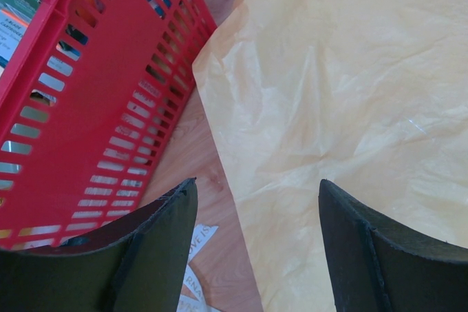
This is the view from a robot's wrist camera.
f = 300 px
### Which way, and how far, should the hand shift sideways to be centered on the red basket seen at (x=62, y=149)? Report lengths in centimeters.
18.8 to the left

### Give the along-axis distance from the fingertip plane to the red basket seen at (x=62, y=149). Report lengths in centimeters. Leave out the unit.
9.6

